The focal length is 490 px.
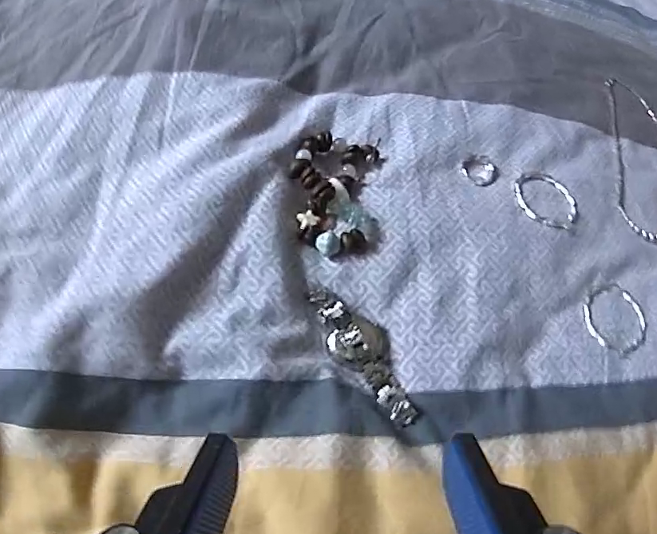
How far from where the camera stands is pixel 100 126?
243mm

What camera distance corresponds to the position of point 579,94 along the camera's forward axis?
31.7 cm

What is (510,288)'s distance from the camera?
224 mm

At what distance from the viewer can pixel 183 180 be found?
226mm

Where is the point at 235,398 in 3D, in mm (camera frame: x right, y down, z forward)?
(-37, 51, 184)

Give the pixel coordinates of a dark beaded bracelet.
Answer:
(333, 198)

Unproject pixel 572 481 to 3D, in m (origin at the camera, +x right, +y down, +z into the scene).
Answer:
(0.107, 0.091, 0.179)

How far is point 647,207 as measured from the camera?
0.886ft

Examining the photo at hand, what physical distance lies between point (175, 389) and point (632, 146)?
0.33 m

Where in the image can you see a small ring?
(481, 170)

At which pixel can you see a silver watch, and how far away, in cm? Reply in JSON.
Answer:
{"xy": [361, 350], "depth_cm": 20.1}

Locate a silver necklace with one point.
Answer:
(646, 170)

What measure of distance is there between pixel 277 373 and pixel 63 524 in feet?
0.36

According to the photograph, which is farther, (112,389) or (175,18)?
(175,18)

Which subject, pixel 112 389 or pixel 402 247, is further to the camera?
pixel 402 247

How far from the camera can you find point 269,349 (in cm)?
19.5

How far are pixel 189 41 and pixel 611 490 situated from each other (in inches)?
13.55

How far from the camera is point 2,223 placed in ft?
0.67

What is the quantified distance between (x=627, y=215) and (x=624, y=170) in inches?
1.73

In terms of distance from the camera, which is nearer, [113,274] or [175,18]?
[113,274]

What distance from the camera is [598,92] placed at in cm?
32.5
